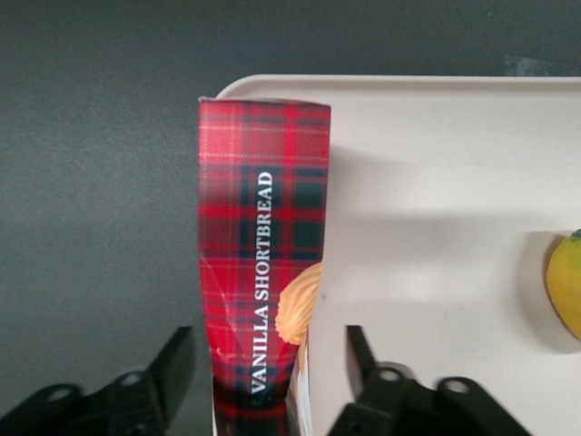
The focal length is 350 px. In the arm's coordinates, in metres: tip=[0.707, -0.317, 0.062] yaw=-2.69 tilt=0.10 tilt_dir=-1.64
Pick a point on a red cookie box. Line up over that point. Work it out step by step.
Red cookie box: at (263, 226)
Going straight down, the gripper lands at: (266, 335)
Error right in the picture ~ 0.002 m
Error up in the picture ~ 0.056 m
Picture right, in the arm's axes = (cos(yaw), sin(yaw)) = (cos(-2.69), sin(-2.69)) = (-0.900, -0.436)
Picture up, in the arm's axes = (-sin(yaw), cos(yaw)) = (0.436, -0.900)
Move = error right * picture right + error up * picture up = 0.002 * (-0.900, -0.436) + 0.056 * (0.436, -0.900) = (0.023, -0.051) m
Target = tip + move = (0.707, -0.317) + (0.023, -0.051) = (0.730, -0.368) m
Length of the move = sqrt(0.023**2 + (-0.051)**2) = 0.056 m
Lined up already (within 0.02 m)? 0.056 >= 0.02, so no
